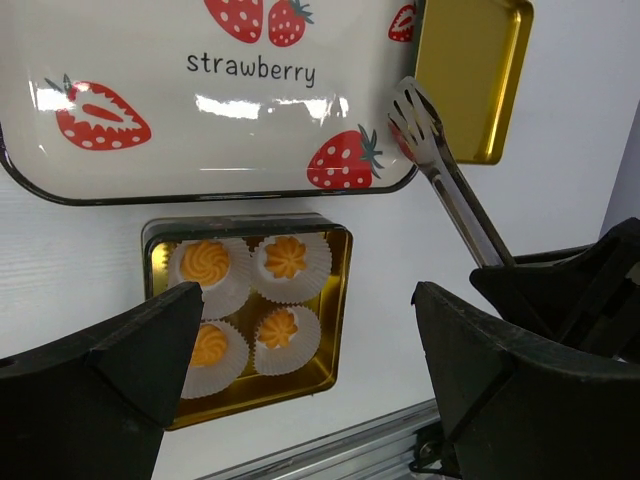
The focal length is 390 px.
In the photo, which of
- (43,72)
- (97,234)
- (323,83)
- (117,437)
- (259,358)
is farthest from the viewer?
(259,358)

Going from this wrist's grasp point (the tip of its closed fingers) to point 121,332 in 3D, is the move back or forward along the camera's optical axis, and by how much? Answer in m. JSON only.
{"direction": "back", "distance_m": 0.057}

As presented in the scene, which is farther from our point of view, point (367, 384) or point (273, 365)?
point (367, 384)

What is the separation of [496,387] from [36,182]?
307 millimetres

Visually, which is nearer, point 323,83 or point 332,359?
point 323,83

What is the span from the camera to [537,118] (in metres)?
0.490

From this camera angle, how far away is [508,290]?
0.257m

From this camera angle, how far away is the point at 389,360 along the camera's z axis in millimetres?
504

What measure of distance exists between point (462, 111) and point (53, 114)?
1.237 feet

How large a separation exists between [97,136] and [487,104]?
0.392m

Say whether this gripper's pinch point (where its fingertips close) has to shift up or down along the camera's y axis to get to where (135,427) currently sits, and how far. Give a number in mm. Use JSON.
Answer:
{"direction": "down", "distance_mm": 29}

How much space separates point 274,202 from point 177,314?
24.5 cm

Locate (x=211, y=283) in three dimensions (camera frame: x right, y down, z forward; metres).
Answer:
(-0.098, 0.033, 0.343)

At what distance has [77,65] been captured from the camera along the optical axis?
26.1 cm

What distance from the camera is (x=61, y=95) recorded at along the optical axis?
262 mm

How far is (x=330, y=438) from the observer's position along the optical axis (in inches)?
19.61

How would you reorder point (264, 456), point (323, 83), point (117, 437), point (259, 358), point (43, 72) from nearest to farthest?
1. point (117, 437)
2. point (43, 72)
3. point (323, 83)
4. point (259, 358)
5. point (264, 456)

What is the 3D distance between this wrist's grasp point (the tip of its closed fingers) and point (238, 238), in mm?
190

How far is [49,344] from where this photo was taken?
0.087 meters

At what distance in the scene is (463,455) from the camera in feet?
0.333

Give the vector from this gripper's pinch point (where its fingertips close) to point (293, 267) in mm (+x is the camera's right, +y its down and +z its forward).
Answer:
(-22, 5, 224)

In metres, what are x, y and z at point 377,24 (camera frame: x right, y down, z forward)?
(0.049, -0.200, 0.351)

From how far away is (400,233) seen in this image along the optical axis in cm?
44.4

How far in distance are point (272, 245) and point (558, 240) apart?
1.544 ft

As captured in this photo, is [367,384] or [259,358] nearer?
[259,358]

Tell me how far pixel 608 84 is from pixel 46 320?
2.334 feet

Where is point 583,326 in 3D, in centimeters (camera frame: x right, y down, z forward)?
(14.2, 4.4, 21.0)
